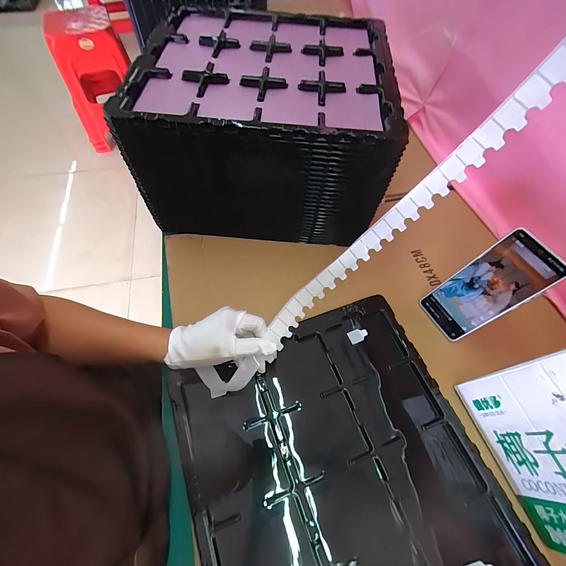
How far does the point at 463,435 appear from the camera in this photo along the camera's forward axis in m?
0.358

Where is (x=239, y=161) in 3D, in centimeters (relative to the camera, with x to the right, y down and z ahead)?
(-6.2, -16.8, 39.4)

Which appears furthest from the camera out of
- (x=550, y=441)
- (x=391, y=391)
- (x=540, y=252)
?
(x=391, y=391)

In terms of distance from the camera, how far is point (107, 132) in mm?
1350

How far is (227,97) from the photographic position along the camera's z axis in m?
0.392

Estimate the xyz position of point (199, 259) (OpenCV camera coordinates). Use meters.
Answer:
(-0.156, -0.043, 0.523)

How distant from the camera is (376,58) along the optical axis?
425 mm

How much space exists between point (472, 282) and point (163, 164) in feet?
1.507

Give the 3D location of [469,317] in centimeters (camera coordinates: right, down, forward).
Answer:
(26.5, 4.9, 41.0)

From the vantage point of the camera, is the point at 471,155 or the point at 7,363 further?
the point at 471,155

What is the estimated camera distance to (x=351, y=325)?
1.431ft

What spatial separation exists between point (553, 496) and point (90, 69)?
180.8cm

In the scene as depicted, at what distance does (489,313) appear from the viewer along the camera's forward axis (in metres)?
0.393

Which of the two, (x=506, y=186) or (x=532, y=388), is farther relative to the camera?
(x=506, y=186)

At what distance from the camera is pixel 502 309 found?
38.2 cm

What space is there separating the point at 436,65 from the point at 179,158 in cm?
55.8

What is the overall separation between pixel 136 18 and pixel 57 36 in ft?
2.834

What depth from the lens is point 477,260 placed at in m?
0.395

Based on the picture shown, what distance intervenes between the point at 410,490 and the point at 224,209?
0.476 metres

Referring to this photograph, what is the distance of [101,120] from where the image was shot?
132.1cm

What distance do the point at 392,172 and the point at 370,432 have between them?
34.0cm

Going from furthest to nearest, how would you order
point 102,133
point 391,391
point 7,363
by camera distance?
point 102,133 → point 391,391 → point 7,363

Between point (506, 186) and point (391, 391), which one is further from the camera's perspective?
point (391, 391)
